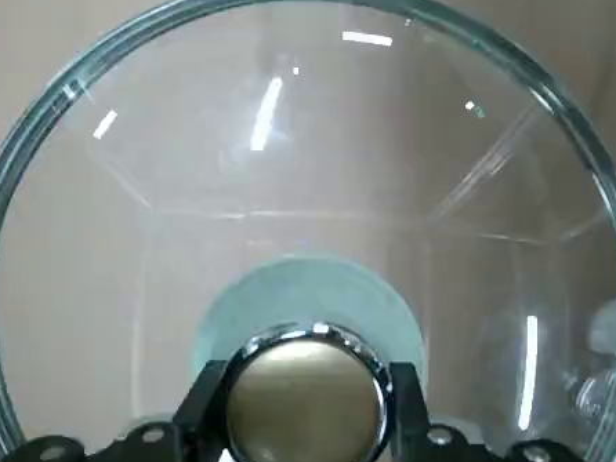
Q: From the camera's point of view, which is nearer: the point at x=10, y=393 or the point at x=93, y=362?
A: the point at x=10, y=393
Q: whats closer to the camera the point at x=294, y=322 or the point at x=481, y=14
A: the point at x=294, y=322
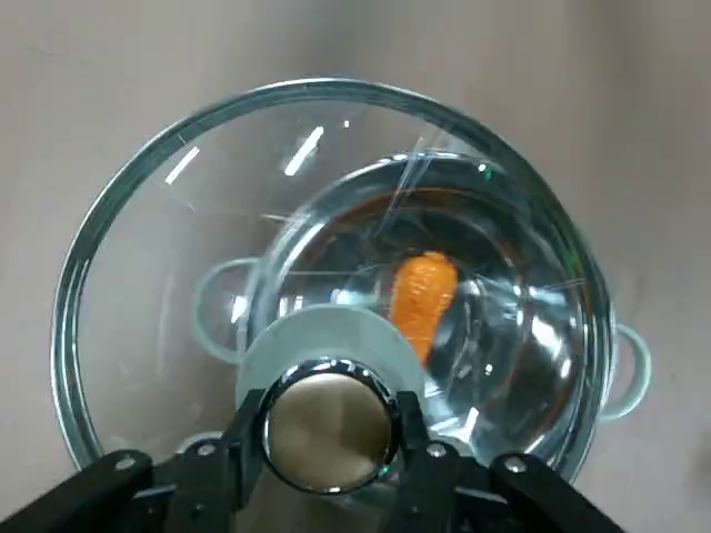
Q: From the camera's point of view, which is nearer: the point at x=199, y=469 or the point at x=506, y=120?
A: the point at x=199, y=469
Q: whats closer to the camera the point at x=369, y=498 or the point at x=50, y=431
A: the point at x=369, y=498
